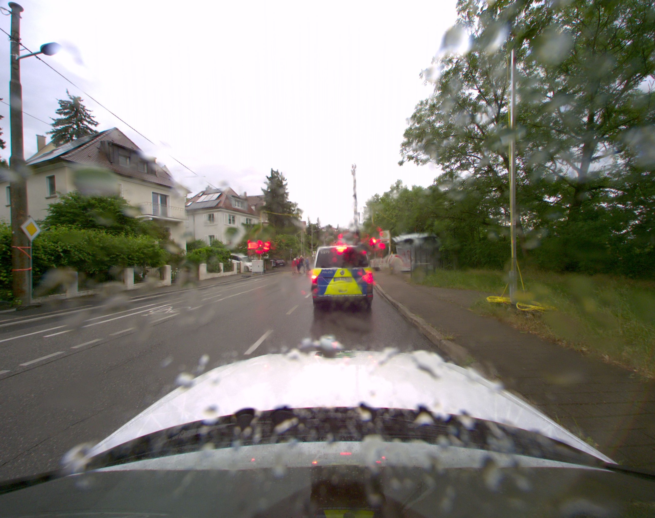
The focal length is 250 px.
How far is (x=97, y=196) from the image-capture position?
14398mm

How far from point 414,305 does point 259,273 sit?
19.0 metres

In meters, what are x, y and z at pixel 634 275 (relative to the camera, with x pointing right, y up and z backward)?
(11.99, -0.68, -9.71)

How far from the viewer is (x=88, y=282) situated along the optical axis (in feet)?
33.6

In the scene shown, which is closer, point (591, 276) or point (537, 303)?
point (537, 303)

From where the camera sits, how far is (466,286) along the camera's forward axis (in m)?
10.4

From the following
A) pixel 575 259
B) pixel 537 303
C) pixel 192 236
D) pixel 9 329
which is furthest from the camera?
pixel 192 236

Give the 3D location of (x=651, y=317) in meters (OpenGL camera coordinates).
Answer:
(5.04, -0.94, -3.87)

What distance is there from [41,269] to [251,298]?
6.96m

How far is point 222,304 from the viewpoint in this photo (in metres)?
8.24

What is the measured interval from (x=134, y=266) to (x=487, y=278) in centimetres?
1752

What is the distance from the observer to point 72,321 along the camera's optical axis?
6.23 metres

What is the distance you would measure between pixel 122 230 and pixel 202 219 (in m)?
22.1

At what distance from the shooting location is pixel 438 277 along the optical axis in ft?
40.0

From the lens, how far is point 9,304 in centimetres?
727

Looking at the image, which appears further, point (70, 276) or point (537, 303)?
point (70, 276)

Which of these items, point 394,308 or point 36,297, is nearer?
point 394,308

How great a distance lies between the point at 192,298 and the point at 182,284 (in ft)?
23.3

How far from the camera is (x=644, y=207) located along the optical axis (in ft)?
32.2

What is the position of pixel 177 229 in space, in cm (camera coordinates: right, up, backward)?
(-1495, 268, -2368)

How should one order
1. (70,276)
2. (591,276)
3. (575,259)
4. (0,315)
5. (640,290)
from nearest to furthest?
(0,315) < (640,290) < (70,276) < (591,276) < (575,259)

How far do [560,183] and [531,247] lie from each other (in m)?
3.62

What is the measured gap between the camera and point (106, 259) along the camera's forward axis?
1045 cm
